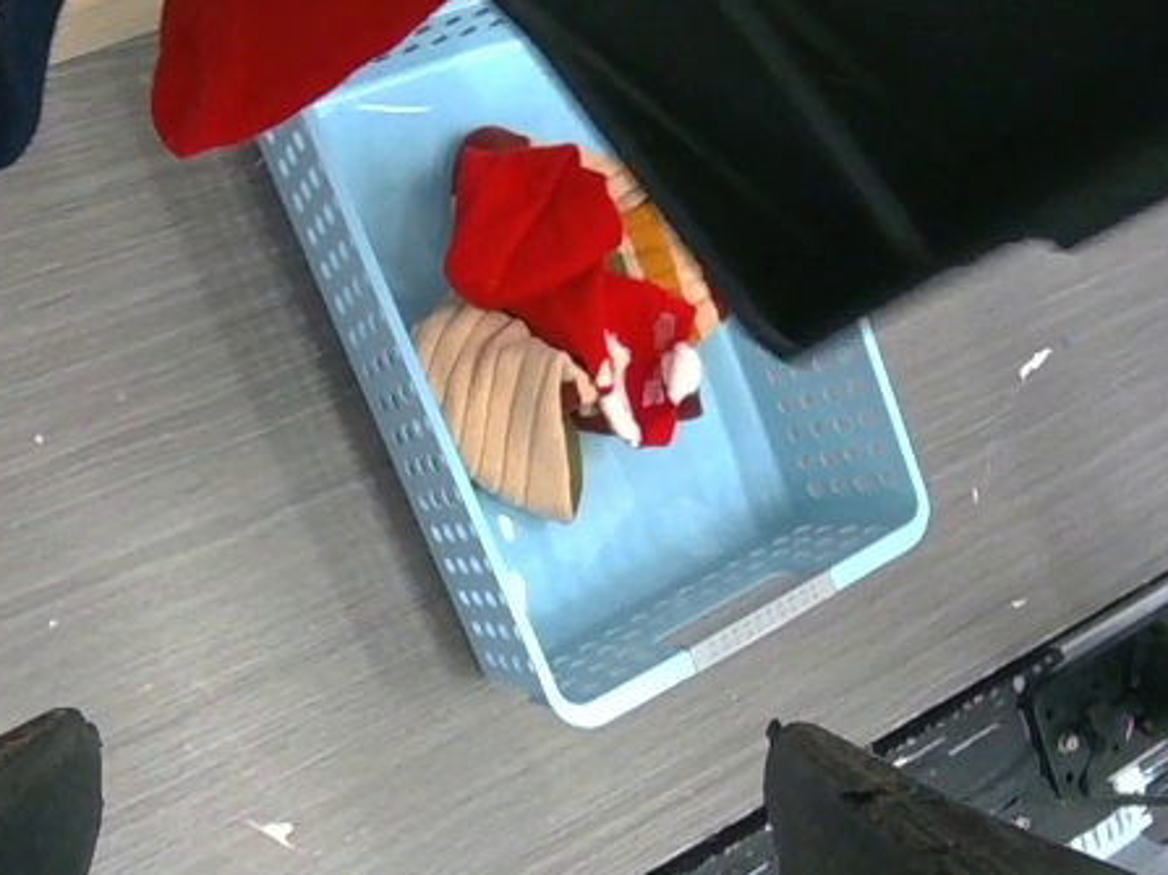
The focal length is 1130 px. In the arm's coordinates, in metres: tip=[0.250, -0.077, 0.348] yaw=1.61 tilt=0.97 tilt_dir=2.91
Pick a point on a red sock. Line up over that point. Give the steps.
Red sock: pixel (241, 63)
Where the gripper would land: (140, 663)
Error right in the image ≈ -0.014 m, after correcting for the viewing angle (in raw pixels, the point is right of the landing spot)
Error up in the image ≈ 0.116 m
Image right, in the arm's axes = (cos(yaw), sin(yaw)) = (cos(1.61), sin(1.61)) = (-0.039, 0.999)
Image up, in the arm's axes = (-sin(yaw), cos(yaw)) = (-0.999, -0.039)
Move = error right × image right + error up × image up = -0.014 × (-0.039, 0.999) + 0.116 × (-0.999, -0.039) = (-0.115, -0.019) m
Target = tip + move = (0.250, -0.077) + (-0.115, -0.019) = (0.135, -0.096) m
Length of the move = √((-0.115)² + (-0.019)²) = 0.117 m
Lined up before moving (within 0.02 m)? 0.117 ≥ 0.02, so no
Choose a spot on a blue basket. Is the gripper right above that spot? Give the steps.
Blue basket: pixel (743, 521)
Where the gripper would land: (140, 663)
Error right in the image ≈ 0.292 m
Error up in the image ≈ 0.070 m
Image right, in the arm's axes = (cos(yaw), sin(yaw)) = (cos(1.61), sin(1.61)) = (-0.039, 0.999)
Image up, in the arm's axes = (-sin(yaw), cos(yaw)) = (-0.999, -0.039)
Move = error right × image right + error up × image up = 0.292 × (-0.039, 0.999) + 0.070 × (-0.999, -0.039) = (-0.081, 0.289) m
Target = tip + move = (0.250, -0.077) + (-0.081, 0.289) = (0.169, 0.212) m
Length of the move = √((-0.081)² + 0.289²) = 0.300 m
Lined up (within 0.02 m)? 0.300 ≥ 0.02, so no
